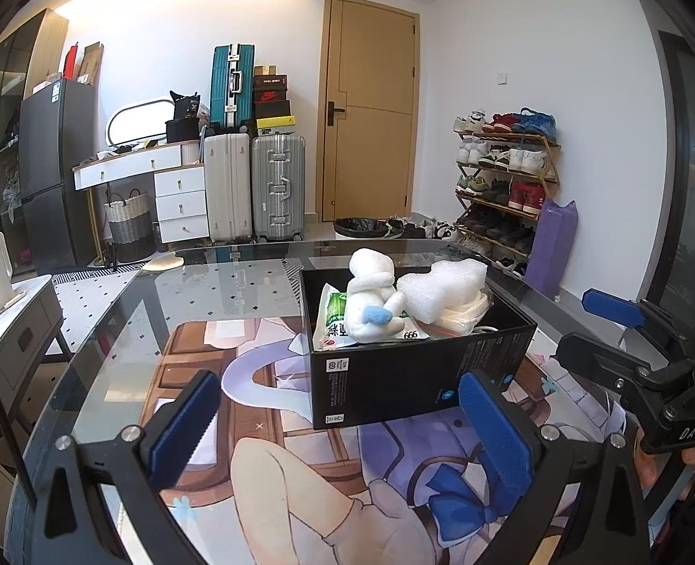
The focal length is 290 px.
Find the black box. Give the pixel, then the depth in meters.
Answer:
(389,375), 0.168 meters

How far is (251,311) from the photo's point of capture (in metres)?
0.329

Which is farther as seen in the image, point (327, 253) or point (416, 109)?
point (416, 109)

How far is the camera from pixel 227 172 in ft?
5.177

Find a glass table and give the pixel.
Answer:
[110,315]

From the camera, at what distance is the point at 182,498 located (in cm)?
11.5

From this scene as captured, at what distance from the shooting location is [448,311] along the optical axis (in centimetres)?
21.4

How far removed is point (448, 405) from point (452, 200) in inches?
87.93

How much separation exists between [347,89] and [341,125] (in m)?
0.344

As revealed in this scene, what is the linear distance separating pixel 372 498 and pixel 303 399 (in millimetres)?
97

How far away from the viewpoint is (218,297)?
35.5cm

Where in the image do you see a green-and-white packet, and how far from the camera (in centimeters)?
(336, 315), 20.3 centimeters

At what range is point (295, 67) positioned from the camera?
177.1 cm

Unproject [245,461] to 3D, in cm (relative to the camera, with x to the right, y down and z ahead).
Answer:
(-6.7, 11.8, 15.2)

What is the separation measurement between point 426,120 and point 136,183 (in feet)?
8.134

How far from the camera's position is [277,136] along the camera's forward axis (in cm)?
160.8

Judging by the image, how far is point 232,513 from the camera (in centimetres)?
11.6

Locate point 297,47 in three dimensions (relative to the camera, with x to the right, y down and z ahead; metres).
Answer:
(-0.384, -1.898, 1.686)

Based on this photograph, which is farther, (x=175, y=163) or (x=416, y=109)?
(x=416, y=109)

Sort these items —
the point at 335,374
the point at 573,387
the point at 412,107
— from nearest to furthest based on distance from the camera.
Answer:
1. the point at 335,374
2. the point at 573,387
3. the point at 412,107

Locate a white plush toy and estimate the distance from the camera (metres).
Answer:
[370, 300], 0.193 metres
